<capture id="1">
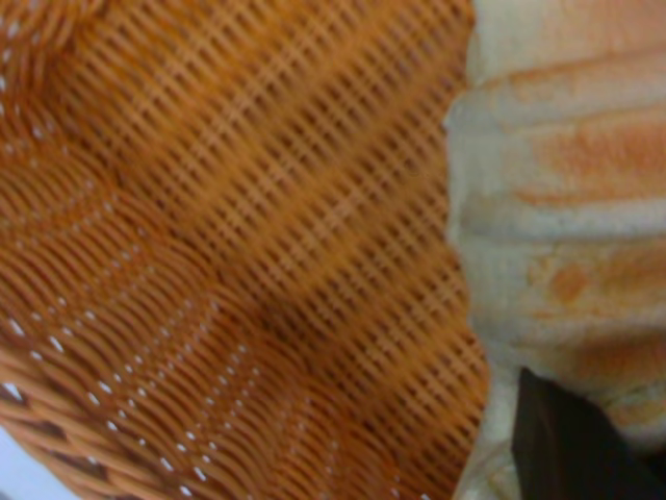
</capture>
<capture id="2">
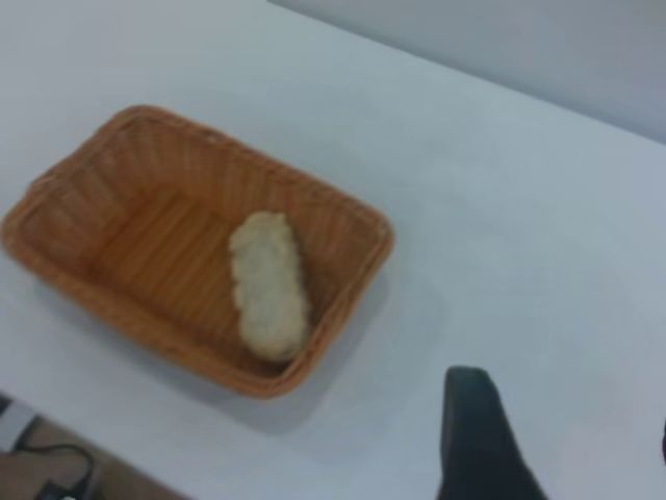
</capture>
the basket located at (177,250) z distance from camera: 24.2 in
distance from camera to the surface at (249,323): 21.0 in
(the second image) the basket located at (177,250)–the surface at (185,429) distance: 6.9 in
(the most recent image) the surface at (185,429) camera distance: 21.0 in
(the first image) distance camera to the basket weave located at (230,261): 8.8 in
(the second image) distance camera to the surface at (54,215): 22.2 in
